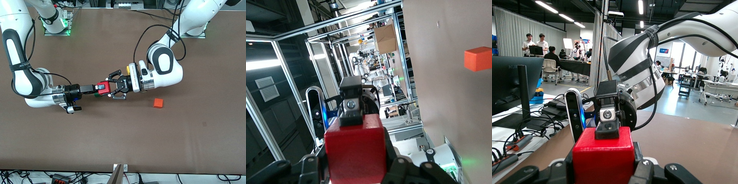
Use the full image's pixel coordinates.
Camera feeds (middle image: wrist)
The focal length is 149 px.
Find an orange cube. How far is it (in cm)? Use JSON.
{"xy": [478, 58], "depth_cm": 37.4}
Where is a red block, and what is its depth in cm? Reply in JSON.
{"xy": [355, 153], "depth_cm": 11.8}
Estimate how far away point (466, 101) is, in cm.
55.8
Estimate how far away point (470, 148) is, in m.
0.610
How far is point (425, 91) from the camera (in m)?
1.119
